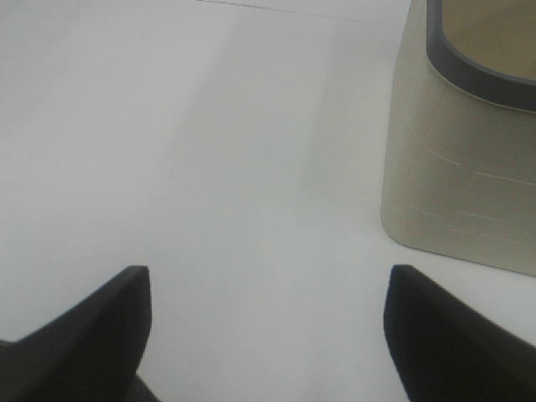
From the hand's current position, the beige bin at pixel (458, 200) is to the right.
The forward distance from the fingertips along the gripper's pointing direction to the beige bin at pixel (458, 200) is 7.6 inches.
